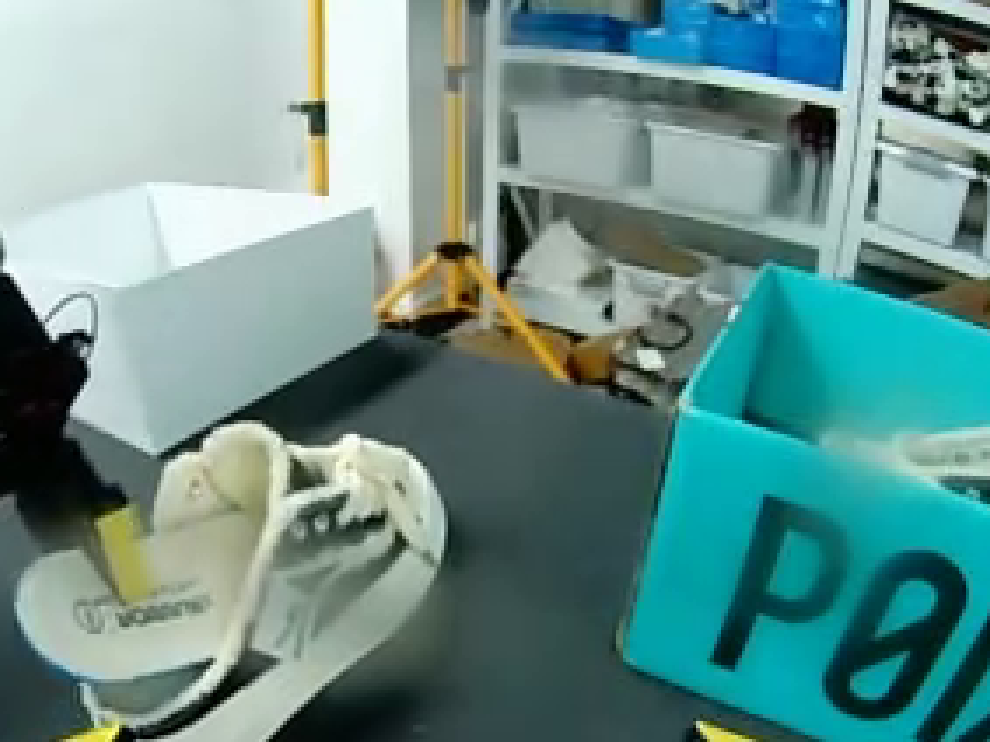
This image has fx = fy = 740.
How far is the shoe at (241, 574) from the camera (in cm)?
36.1
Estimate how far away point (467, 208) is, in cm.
244.6
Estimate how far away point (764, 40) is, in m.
1.664
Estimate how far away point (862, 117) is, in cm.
158.8
